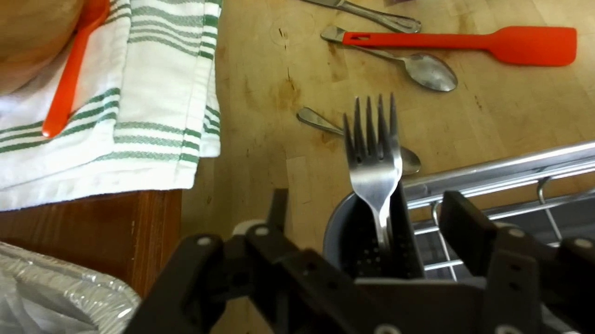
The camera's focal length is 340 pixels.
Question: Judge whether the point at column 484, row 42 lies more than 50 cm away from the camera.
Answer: no

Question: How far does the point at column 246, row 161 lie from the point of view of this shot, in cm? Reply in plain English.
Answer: From the lens, the point at column 246, row 161 is about 42 cm away.

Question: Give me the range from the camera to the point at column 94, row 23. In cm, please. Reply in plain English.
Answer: The z-distance from the camera to the point at column 94, row 23 is 31 cm.

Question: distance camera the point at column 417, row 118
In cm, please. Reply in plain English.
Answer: The camera sees the point at column 417, row 118 at a depth of 39 cm.

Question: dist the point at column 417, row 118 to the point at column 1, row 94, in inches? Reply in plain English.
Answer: Straight-line distance, the point at column 417, row 118 to the point at column 1, row 94: 15 in.

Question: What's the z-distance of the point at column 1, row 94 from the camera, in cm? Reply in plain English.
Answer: Measured from the camera, the point at column 1, row 94 is 27 cm away.

